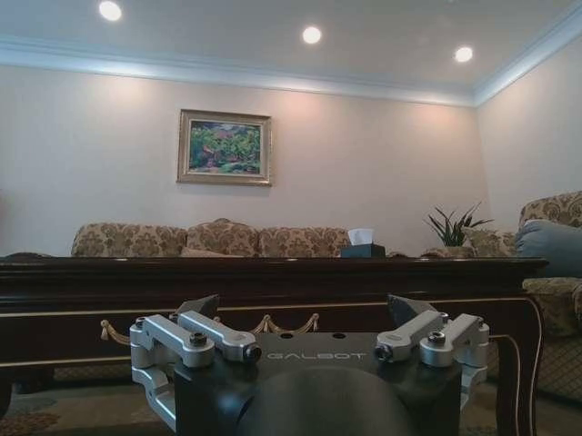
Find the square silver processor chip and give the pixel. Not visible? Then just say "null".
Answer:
null
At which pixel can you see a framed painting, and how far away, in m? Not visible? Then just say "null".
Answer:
224,147, 3.09 metres
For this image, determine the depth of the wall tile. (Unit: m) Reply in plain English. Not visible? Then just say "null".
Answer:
null
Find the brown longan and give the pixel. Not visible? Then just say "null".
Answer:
null
